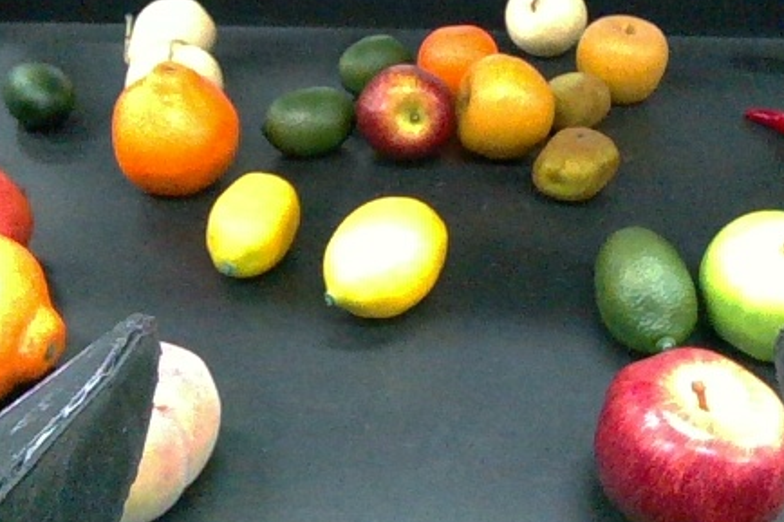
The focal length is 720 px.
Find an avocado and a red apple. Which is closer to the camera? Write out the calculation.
Avocado: pixel (647, 288), depth ≈ 41.0 cm
Red apple: pixel (696, 447), depth ≈ 28.3 cm
Comparison: 28.3 < 41.0
Answer: red apple
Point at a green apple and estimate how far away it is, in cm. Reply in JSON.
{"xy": [783, 273], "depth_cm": 39.3}
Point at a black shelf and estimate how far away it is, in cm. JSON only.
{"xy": [439, 461], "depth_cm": 36.7}
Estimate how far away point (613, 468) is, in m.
0.31
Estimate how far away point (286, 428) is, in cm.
38.5
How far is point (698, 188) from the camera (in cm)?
59.4
